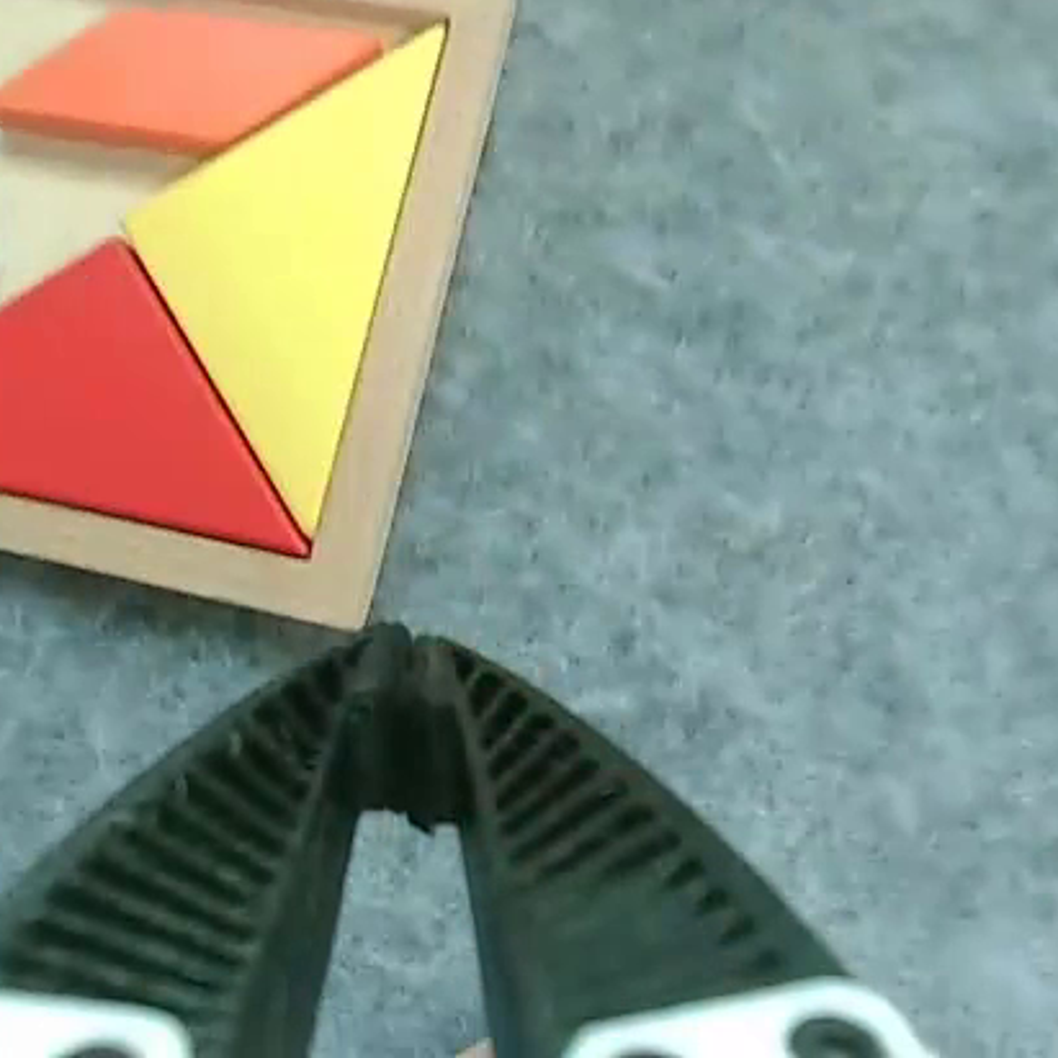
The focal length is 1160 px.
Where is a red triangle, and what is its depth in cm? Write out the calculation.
Pixel: (75, 400)
Edges: (51, 499), (108, 240)
Size in the image = √((108 − 51)² + (499 − 240)²) = 265 px
Physical size ≈ 4.6 cm
Distance from the camera = focal length × physical size ÷ size in the image = 1160 × 4.6 ÷ 265 = 20.1 cm
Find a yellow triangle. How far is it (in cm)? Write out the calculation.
Pixel: (263, 248)
Edges: (127, 217), (379, 282)
Size in the image = √((379 − 127)² + (282 − 217)²) = 260 px
Physical size ≈ 4.7 cm
Distance from the camera = focal length × physical size ÷ size in the image = 1160 × 4.7 ÷ 260 = 21.0 cm
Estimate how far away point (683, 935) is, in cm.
8.5
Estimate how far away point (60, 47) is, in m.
0.21
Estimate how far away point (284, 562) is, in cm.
19.2
